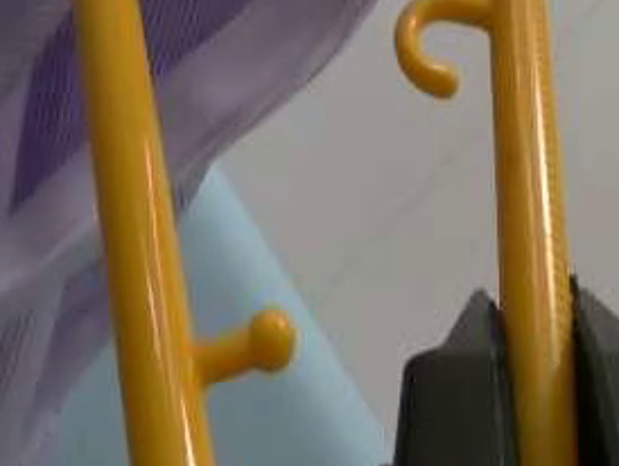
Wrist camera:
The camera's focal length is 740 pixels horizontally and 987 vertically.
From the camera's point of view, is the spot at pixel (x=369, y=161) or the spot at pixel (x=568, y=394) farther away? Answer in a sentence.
I'd go with the spot at pixel (x=369, y=161).
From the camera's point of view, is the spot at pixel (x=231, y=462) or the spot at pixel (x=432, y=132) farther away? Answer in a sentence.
I'd go with the spot at pixel (x=432, y=132).
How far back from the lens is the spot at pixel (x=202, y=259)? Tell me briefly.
Around 686 mm.
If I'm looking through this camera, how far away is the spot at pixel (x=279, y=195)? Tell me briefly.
Around 739 mm.
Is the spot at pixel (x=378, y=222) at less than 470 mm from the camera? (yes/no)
no
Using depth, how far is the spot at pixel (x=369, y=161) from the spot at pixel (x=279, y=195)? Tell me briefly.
Straight line: 91 mm.
